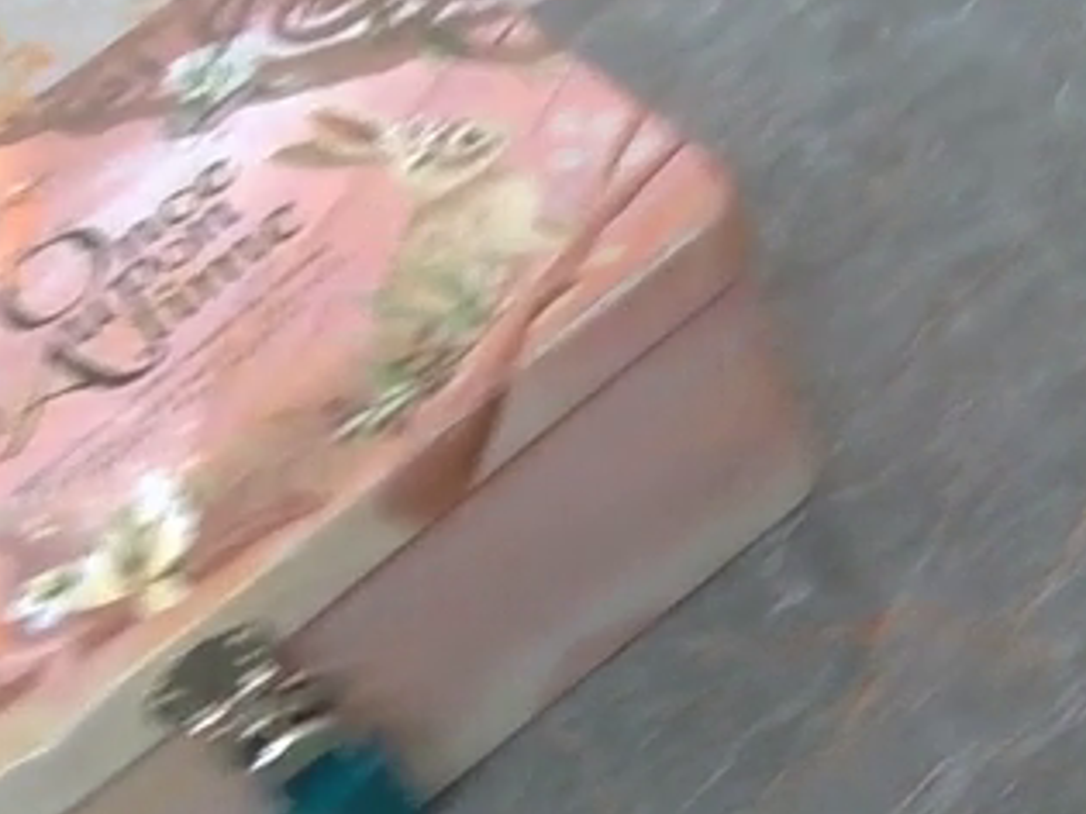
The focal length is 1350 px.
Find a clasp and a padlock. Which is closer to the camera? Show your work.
Clasp: at (239, 684), depth ≈ 22.6 cm
Padlock: at (349, 798), depth ≈ 25.0 cm
Depths: 22.6 < 25.0
Answer: clasp
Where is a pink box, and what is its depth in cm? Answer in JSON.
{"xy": [160, 505], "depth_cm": 23.3}
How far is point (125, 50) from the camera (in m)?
0.322
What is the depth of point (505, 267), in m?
0.236
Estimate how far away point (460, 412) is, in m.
0.221
